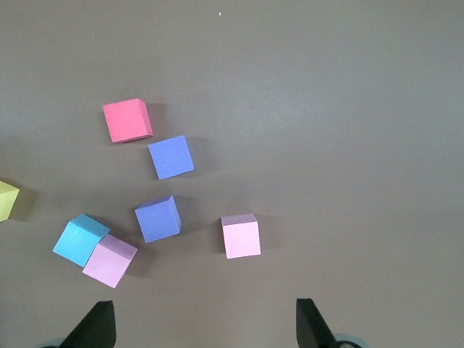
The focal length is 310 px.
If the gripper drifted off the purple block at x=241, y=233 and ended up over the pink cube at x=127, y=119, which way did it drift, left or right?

left

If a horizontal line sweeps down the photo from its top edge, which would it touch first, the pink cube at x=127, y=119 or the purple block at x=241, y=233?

the pink cube

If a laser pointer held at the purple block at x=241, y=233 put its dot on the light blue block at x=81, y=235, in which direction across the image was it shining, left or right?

left

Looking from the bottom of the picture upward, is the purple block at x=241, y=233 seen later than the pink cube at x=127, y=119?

no

